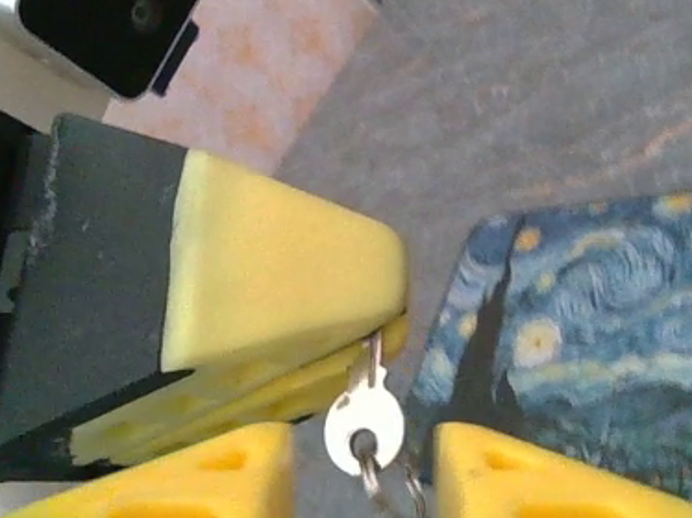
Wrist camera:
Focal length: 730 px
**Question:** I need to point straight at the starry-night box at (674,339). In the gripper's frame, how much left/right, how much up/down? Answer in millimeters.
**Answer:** right: 106 mm, down: 84 mm

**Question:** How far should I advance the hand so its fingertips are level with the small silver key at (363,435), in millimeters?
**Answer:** 18 mm

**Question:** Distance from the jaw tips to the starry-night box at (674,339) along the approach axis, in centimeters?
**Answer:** 13.1 cm

